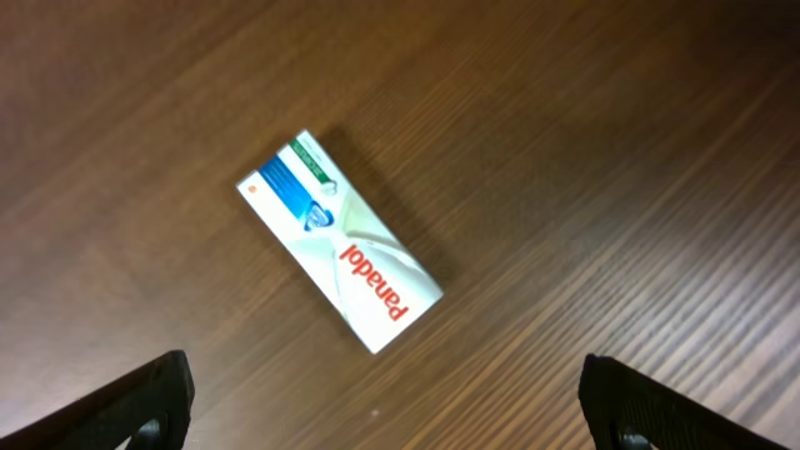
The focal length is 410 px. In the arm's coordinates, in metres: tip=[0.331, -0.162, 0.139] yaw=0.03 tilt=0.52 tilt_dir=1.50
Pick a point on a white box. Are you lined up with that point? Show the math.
White box: pixel (359, 264)
Where the gripper would land: (383, 309)
Gap right in the picture ≈ -0.014 m
Gap up in the picture ≈ 0.024 m
Picture right, in the arm's axes = (cos(yaw), sin(yaw)) = (cos(0.03), sin(0.03)) = (1.000, 0.030)
Picture up, in the arm's axes = (-sin(yaw), cos(yaw)) = (-0.030, 1.000)
Move = gap right · picture right + gap up · picture up = -0.014 · (1.000, 0.030) + 0.024 · (-0.030, 1.000) = (-0.015, 0.024) m
Target = tip + move = (0.331, -0.162) + (-0.015, 0.024) = (0.316, -0.138) m
Distance to move = √((-0.015)² + 0.024²) = 0.028 m
Lined up (within 0.02 m)? 0.028 ≥ 0.02, so no
